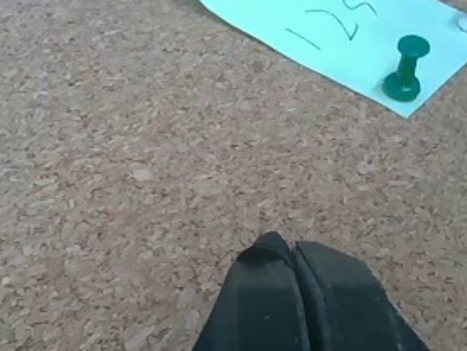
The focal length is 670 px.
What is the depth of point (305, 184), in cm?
12.9
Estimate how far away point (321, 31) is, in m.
0.167
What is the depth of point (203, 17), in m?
0.169
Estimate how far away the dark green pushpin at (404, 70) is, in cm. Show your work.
Real size ≈ 1.4 cm
Edges: (398, 100), (413, 36)
Apparent size = √((413 - 398)² + (100 - 36)²) = 66 px
Depth = focal length × real size / apparent size = 670 × 1.4 / 66 = 14.2 cm
